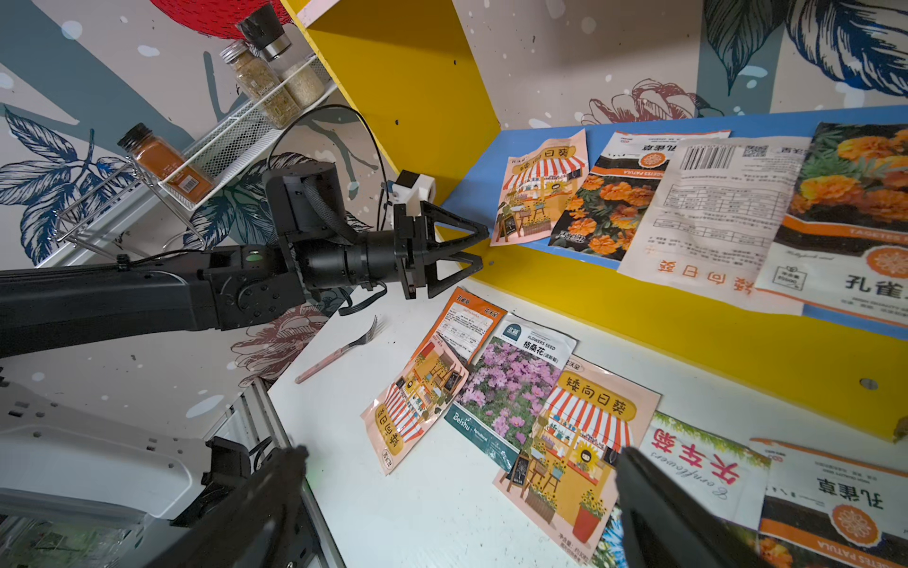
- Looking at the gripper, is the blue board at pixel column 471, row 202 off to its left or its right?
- Horizontally, the blue board at pixel column 471, row 202 is offset from the gripper to the right.
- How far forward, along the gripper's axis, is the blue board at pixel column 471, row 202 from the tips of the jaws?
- The blue board at pixel column 471, row 202 lies ahead of the gripper tips, along the gripper axis, by 39.8 cm.
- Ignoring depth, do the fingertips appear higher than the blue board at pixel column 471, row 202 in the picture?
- No.
